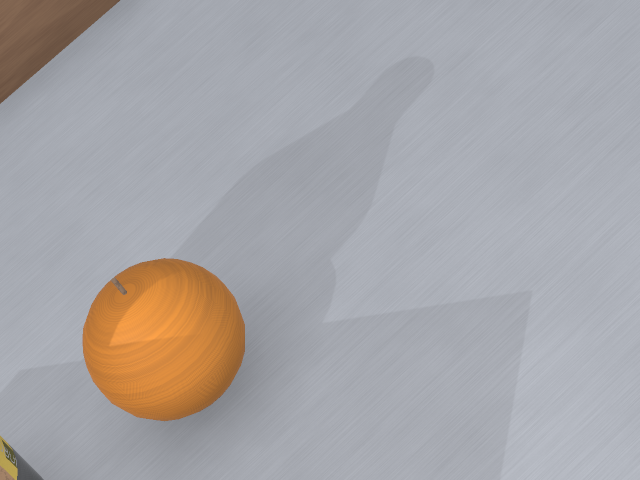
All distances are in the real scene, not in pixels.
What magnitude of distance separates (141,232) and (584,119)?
0.260m

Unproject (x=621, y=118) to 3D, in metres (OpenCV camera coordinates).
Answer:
(0.146, -0.059, 0.880)

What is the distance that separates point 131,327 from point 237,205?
0.513 ft

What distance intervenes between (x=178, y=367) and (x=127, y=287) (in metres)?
0.047

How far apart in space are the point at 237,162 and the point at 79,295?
0.113 metres

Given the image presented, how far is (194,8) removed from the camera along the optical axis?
1.131 m

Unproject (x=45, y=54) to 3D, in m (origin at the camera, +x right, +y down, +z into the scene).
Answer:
(-0.177, -0.119, 1.171)

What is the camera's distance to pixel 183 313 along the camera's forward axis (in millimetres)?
841

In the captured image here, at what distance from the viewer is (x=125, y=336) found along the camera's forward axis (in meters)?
0.840

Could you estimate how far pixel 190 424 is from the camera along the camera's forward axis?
882 millimetres

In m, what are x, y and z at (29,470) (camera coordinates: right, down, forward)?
(-0.139, 0.111, 0.873)

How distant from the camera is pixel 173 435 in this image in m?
0.882

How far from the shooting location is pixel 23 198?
1082 mm

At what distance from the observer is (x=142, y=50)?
112.8 cm

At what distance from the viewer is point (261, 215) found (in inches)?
37.91

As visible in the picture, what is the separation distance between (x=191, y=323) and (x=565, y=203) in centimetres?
18.5

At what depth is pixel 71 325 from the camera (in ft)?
3.210

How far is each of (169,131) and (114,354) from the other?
24.2cm
